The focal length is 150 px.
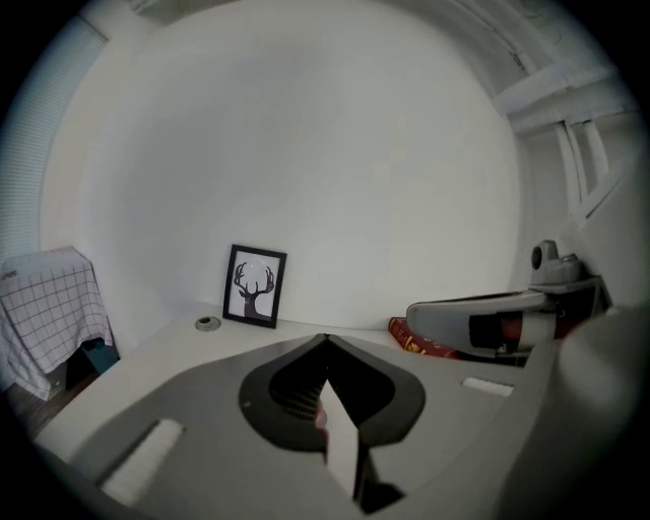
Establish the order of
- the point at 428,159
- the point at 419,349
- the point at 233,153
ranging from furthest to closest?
the point at 428,159 → the point at 233,153 → the point at 419,349

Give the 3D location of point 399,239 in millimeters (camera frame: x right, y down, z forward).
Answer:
(224, -58, 429)

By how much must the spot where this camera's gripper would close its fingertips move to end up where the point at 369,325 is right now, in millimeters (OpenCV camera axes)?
(135, 162, 349)

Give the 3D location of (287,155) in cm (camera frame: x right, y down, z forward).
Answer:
(-10.0, -28.0, 36.4)

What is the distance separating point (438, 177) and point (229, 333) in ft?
2.518

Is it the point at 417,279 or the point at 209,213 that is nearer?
the point at 209,213

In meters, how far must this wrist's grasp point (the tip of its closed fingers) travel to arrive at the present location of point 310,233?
0.323

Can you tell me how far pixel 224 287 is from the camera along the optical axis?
40.3cm

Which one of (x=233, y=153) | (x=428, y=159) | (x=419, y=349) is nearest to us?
(x=419, y=349)

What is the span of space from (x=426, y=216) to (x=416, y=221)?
4.1cm

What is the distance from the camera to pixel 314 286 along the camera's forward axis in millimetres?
427

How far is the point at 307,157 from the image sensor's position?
14.56 inches

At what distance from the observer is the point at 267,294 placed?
1.272ft

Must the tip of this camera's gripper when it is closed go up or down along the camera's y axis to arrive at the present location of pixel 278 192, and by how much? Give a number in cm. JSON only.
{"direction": "up", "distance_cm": 23.0}

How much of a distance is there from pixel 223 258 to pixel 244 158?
28.8 centimetres

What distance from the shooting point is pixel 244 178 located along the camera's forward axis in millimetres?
364

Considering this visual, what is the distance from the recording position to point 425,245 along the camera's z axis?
43.9 centimetres

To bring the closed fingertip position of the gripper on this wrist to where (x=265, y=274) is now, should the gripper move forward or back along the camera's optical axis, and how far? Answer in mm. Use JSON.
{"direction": "forward", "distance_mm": 280}

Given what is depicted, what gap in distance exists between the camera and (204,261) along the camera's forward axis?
38.9 cm

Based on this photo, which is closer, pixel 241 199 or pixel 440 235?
pixel 241 199

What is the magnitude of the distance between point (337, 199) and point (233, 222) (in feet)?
0.968

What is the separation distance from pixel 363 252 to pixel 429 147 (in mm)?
430

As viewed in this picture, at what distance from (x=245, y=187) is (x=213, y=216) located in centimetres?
12.5

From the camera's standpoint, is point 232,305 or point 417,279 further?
point 417,279

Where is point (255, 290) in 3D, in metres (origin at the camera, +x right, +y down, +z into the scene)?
(-0.185, 0.087, 0.384)

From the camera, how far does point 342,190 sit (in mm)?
394

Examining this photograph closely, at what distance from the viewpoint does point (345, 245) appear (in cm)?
41.8
